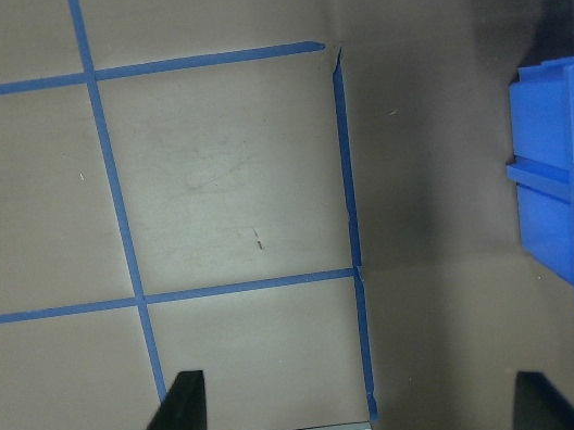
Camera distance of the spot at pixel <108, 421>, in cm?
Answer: About 59.9cm
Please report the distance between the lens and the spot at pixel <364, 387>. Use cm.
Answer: About 58.3cm
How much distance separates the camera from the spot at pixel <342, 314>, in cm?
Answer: About 56.1cm
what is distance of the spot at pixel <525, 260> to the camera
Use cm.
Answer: About 54.2cm
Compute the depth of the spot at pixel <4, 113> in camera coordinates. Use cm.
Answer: About 51.6cm
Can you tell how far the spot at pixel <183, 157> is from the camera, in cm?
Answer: About 52.3cm
